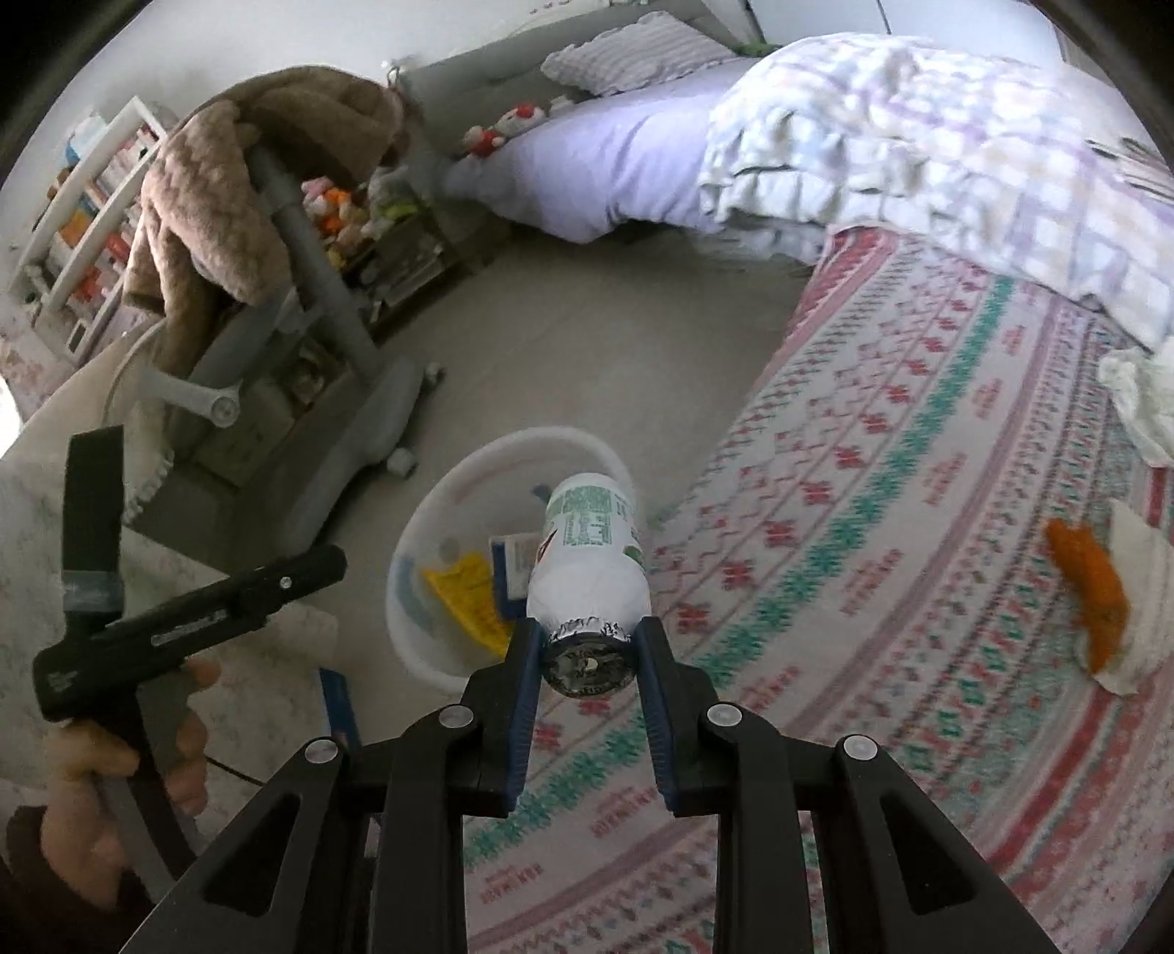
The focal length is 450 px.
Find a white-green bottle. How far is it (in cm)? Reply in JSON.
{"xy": [588, 597], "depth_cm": 11.9}
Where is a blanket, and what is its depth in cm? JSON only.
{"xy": [246, 263], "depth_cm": 46.8}
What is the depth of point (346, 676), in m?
0.682
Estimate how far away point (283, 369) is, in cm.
128.6
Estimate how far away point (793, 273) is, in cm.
72.6
